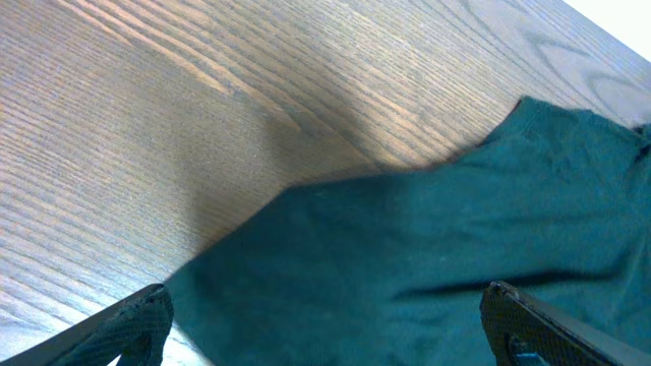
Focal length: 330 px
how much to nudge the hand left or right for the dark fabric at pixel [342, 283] right: 0.011 m
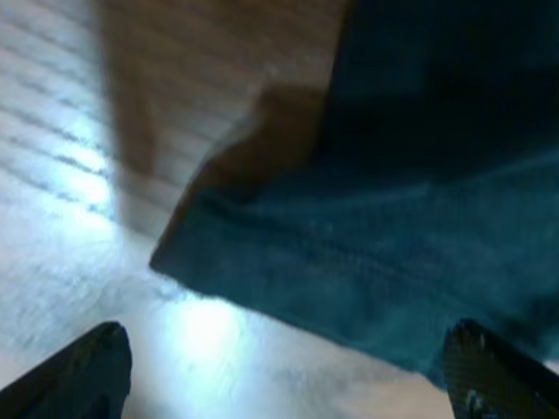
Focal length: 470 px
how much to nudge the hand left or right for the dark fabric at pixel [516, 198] right: 0.063 m
